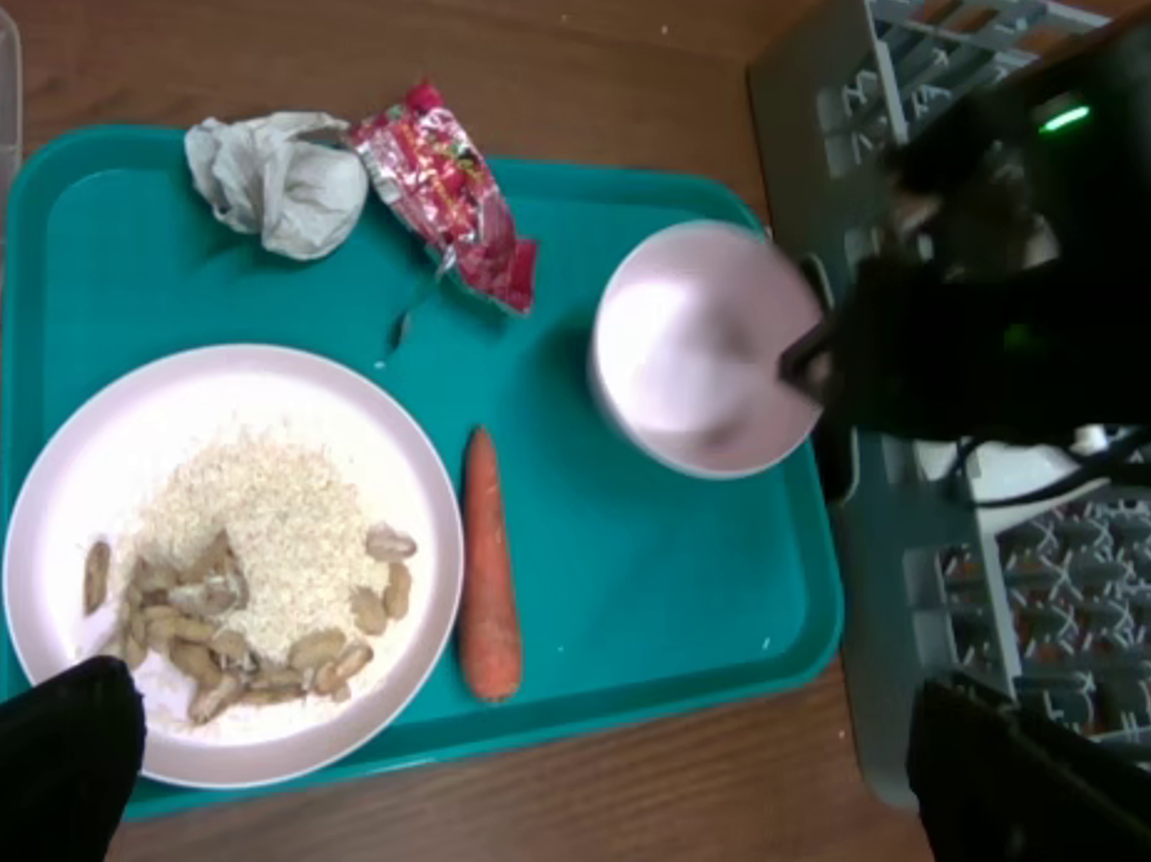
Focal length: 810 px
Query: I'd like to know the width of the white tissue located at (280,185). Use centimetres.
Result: 7.6 cm
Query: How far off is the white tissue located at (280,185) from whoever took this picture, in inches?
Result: 14.1 in
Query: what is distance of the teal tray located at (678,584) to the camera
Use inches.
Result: 17.4 in
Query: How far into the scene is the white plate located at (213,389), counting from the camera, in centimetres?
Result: 36.4 cm
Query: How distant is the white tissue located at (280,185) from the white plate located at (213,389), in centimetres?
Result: 9.6 cm
